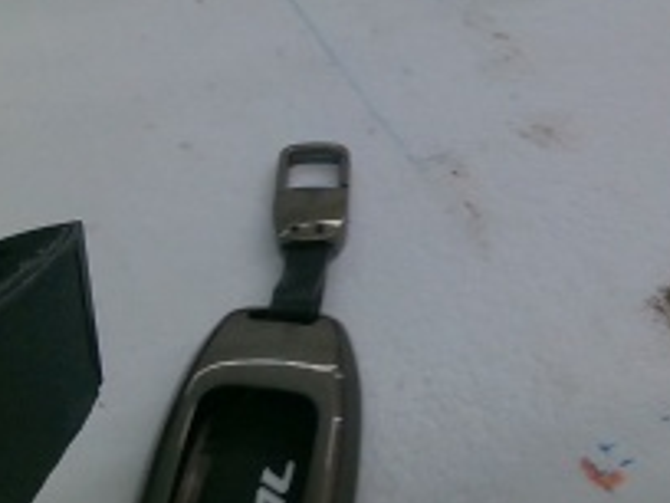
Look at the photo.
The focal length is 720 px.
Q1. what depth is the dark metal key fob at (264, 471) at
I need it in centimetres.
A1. 14 cm

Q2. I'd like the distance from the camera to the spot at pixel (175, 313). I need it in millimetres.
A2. 185 mm

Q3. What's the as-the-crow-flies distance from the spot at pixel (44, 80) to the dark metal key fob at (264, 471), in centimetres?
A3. 18 cm

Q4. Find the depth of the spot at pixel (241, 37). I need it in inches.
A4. 10 in

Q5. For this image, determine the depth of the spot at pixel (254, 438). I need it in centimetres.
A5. 15 cm

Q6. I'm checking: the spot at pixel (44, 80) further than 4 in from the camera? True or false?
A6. True

